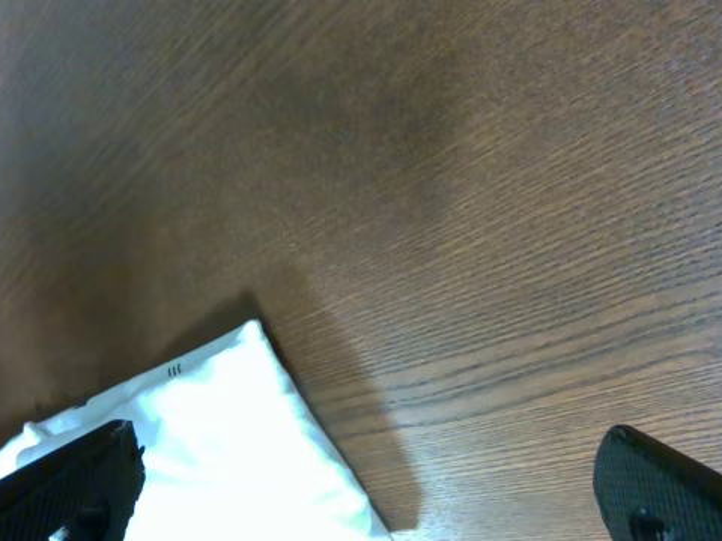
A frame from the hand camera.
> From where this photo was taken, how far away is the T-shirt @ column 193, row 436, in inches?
11.2
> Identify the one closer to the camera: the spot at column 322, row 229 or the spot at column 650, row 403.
spot at column 650, row 403
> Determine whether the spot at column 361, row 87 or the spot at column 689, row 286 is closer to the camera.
spot at column 689, row 286
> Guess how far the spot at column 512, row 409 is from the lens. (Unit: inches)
7.9
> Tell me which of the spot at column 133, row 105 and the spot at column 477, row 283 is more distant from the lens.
spot at column 133, row 105
